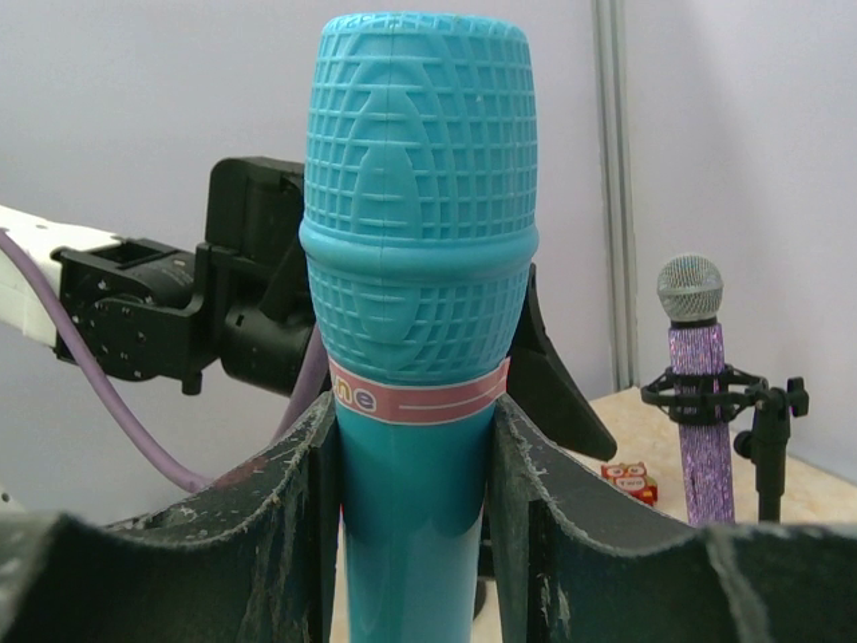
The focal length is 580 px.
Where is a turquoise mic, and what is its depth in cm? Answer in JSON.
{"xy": [421, 154], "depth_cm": 9.3}
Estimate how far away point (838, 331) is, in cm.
61.9
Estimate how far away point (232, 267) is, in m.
0.283
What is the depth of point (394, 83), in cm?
9.0
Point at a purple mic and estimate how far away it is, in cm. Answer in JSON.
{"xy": [688, 284], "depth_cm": 45.3}
